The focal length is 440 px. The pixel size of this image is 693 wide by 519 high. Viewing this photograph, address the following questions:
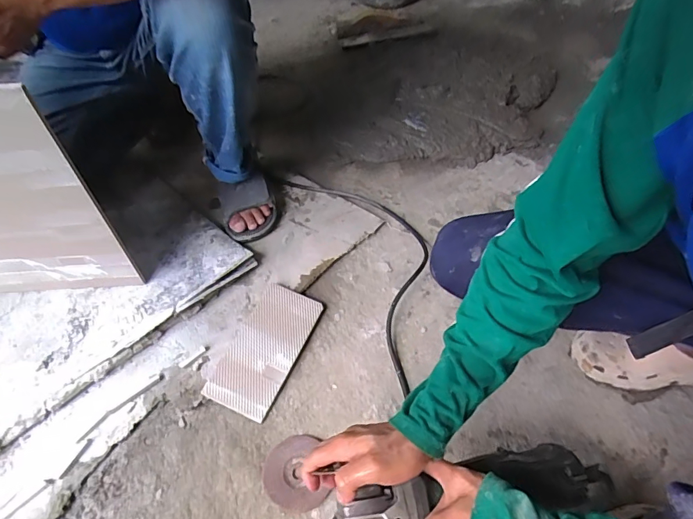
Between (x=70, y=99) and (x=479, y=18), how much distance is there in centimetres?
136.3

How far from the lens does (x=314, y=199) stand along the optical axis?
3.141 ft

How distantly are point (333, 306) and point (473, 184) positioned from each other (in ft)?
1.446

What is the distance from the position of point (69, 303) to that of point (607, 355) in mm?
887

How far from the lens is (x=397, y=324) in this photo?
2.523 feet

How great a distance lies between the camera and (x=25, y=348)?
715 mm

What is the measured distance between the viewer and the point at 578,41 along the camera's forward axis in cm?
142.1

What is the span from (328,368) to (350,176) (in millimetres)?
491

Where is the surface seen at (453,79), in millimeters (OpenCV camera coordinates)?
(280, -473, 1153)

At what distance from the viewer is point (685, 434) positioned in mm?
631

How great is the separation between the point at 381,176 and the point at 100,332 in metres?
0.656

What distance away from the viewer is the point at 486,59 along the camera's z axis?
1.243 metres

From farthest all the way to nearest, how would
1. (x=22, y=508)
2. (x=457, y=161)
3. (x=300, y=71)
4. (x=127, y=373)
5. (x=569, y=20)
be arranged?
(x=569, y=20)
(x=300, y=71)
(x=457, y=161)
(x=127, y=373)
(x=22, y=508)

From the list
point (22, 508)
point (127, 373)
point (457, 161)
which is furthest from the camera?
point (457, 161)

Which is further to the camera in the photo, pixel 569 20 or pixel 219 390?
pixel 569 20

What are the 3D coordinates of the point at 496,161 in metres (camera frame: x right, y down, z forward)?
(0.353, -0.233, 1.036)

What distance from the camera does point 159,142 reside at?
3.381ft

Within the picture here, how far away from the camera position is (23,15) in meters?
0.521

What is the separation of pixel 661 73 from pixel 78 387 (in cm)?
79.2

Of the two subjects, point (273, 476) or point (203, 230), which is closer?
point (273, 476)

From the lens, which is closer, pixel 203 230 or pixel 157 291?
pixel 157 291

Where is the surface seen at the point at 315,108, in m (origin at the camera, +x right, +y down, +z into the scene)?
(-0.082, -0.406, 1.181)

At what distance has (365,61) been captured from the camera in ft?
4.248
